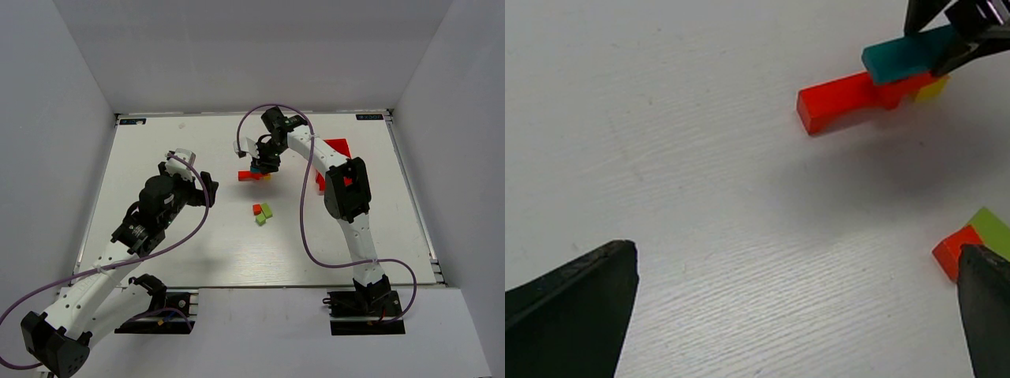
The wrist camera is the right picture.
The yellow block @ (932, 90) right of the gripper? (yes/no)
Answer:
yes
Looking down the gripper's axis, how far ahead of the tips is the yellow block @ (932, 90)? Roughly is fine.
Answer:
about 26 cm
